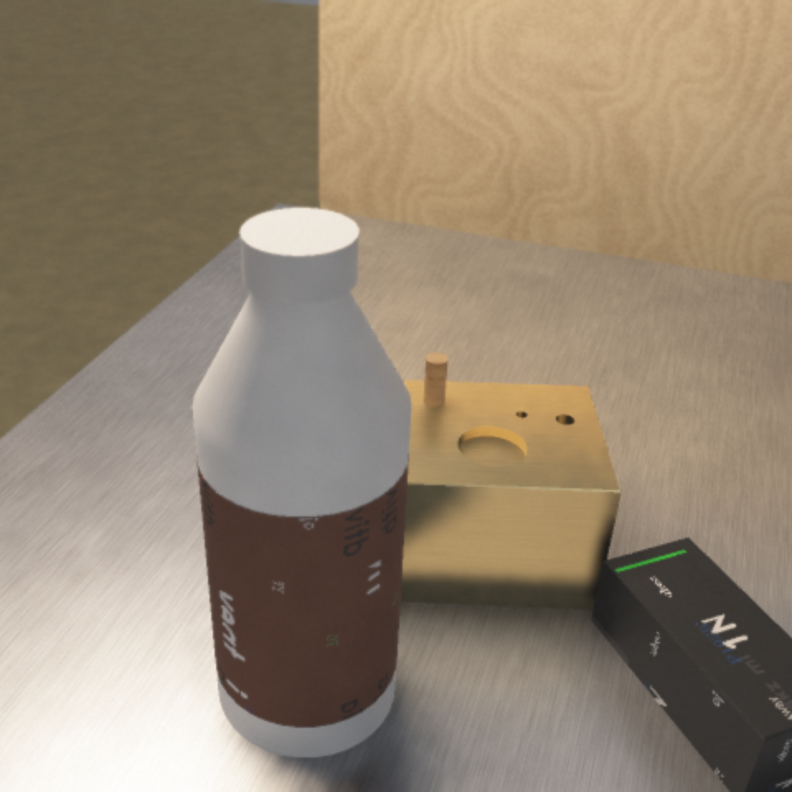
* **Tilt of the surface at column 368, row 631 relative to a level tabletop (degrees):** 90°
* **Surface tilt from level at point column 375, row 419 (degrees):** 62°
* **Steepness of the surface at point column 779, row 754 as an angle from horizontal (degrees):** 90°
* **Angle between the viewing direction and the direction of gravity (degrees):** 57°
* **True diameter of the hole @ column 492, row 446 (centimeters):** 2.5 cm
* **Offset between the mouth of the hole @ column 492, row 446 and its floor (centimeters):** 0.5 cm
